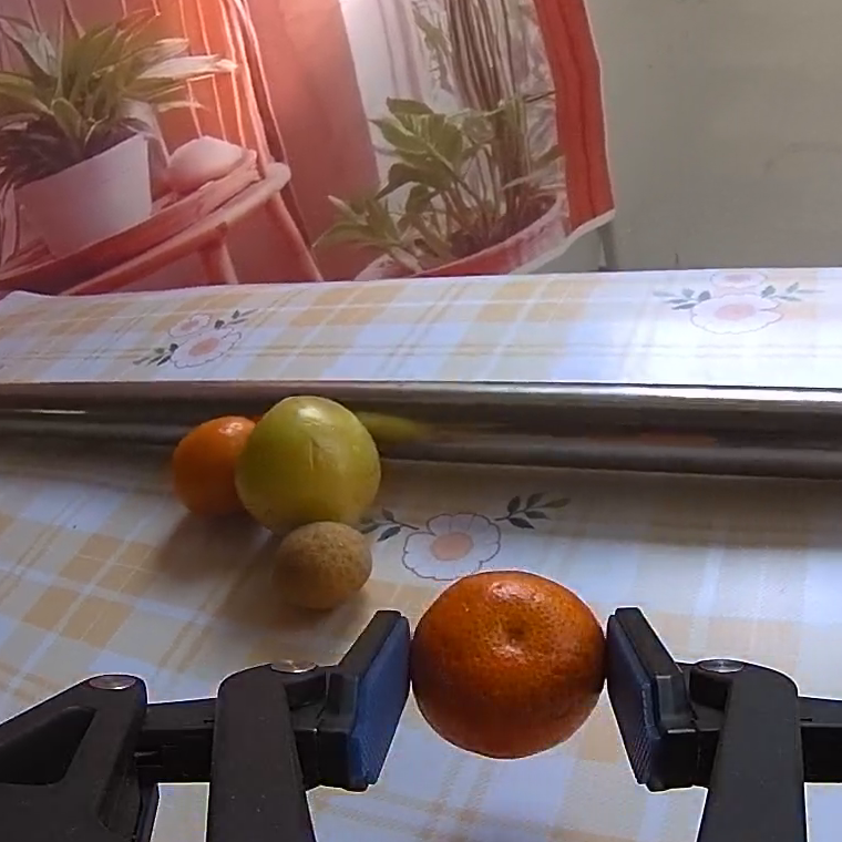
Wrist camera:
Does a 60 mm opening suffice to grasp the small brownish-yellow fruit @ x=327, y=558 across its width?
A. Yes B. No
Answer:
A
What is the distance between the camera and the small brownish-yellow fruit @ x=327, y=558?
A. 496 mm B. 726 mm C. 339 mm D. 232 mm
Answer:
D
camera to the yellow-green fruit @ x=309, y=463 distance pls
A. 246 mm B. 378 mm C. 160 mm
Answer:
A
